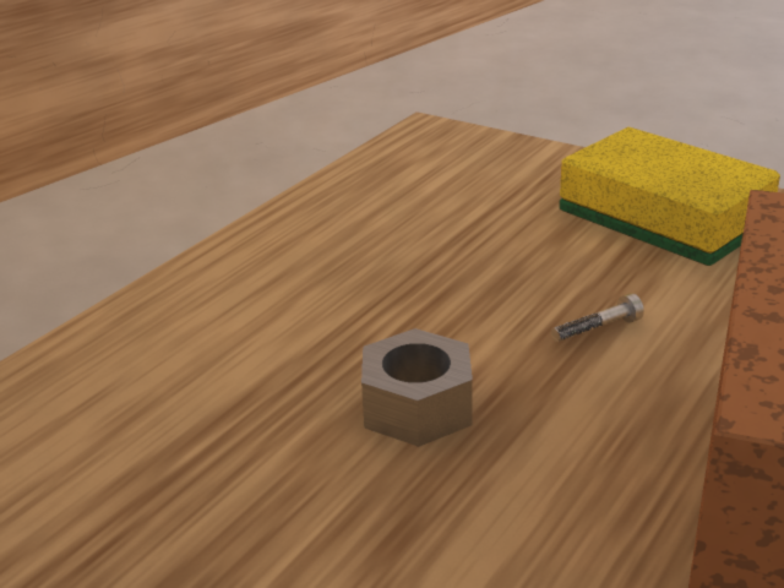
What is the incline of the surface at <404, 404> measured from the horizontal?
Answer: 90 deg.
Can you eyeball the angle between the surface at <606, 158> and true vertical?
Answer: 90 deg.
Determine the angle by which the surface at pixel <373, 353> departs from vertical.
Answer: 90 deg.
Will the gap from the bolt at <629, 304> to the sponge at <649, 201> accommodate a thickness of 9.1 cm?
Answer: No.
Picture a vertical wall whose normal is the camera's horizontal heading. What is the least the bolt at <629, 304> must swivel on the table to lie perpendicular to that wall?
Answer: 62 deg.
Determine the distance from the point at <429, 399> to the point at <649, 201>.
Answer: 17.4 cm.
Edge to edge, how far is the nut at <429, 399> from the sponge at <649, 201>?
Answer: 13.9 cm.
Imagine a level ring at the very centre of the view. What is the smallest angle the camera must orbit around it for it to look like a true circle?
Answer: 59 deg.
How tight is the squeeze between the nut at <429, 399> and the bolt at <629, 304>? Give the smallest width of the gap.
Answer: 4.4 cm.
